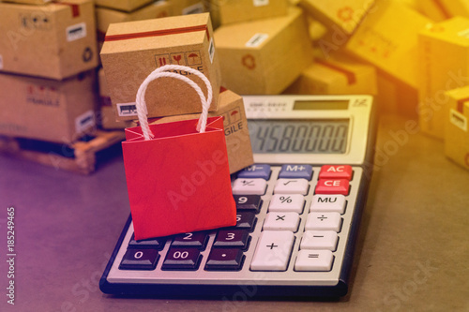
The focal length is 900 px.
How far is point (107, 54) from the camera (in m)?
0.534
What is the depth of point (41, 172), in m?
0.704
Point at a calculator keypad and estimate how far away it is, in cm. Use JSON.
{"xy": [265, 226], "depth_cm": 52.8}
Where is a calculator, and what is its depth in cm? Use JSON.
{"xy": [270, 212], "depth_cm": 54.1}
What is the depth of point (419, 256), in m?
0.525
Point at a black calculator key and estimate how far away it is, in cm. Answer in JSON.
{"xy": [139, 260], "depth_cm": 51.4}
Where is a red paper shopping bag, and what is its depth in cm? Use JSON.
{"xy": [176, 170], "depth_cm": 51.7}
